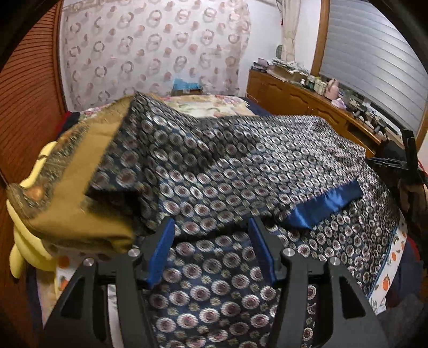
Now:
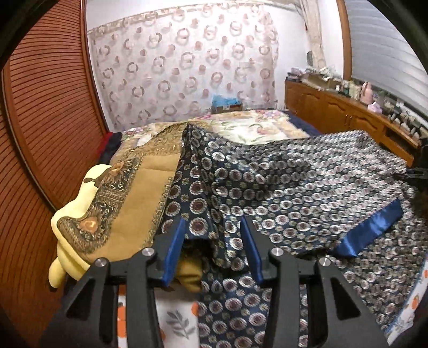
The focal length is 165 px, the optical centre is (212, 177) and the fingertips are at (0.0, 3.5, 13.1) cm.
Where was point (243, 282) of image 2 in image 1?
[181, 250]
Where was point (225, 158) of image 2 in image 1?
[168, 123]
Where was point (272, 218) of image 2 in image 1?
[214, 186]
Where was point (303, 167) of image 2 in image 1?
[251, 140]
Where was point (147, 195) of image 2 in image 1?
[89, 159]
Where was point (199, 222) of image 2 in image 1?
[127, 173]
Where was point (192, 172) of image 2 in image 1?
[129, 129]
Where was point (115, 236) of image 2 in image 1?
[56, 201]
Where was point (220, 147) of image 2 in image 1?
[164, 113]
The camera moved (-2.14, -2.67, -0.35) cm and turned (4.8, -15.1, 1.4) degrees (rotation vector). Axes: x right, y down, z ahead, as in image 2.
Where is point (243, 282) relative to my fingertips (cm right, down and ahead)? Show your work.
Same point in image 1: (181, 250)
Lens distortion: too large to triangulate
Depth ~ 14.9 cm
Right of the camera ~ 3.3 cm
Down from the camera ~ 11.2 cm
Offset = (right, down, depth) - fingertips = (3.3, 11.2, 14.9) - (0.0, 3.5, 13.1) = (3.3, 7.7, 1.8) cm
Between the fingers? no
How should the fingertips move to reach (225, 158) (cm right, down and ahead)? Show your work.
Same point in image 1: (168, 123)
Lens distortion: too large to triangulate
Depth ~ 22.2 cm
Right of the camera ~ 1.8 cm
Down from the camera ~ -2.7 cm
Offset = (right, down, depth) - fingertips = (1.8, -2.7, 22.2) - (0.0, 3.5, 13.1) = (1.8, -6.2, 9.1) cm
Between the fingers? no
